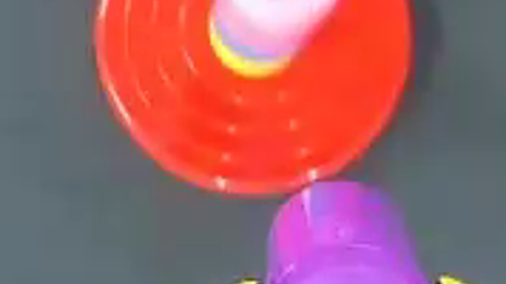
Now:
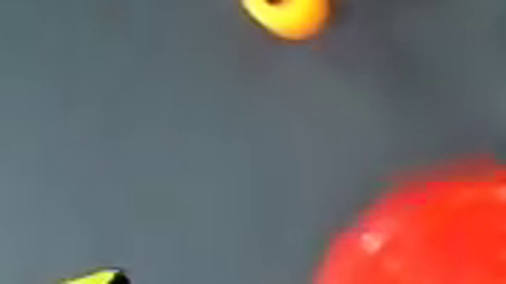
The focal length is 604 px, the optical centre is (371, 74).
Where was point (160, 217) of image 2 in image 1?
out of view
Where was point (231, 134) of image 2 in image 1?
out of view
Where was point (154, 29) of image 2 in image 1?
out of view
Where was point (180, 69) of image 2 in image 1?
out of view
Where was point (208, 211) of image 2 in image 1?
out of view
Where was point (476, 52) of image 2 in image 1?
out of view
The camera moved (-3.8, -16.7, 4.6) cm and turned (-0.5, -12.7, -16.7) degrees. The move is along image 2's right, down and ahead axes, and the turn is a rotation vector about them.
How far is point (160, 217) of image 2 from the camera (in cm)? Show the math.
Match in image 1: out of view, so can't triangulate
Depth by eye ≈ 28.7 cm
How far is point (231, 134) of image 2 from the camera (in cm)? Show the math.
Match in image 1: out of view, so can't triangulate
Depth by eye ≈ 28.7 cm
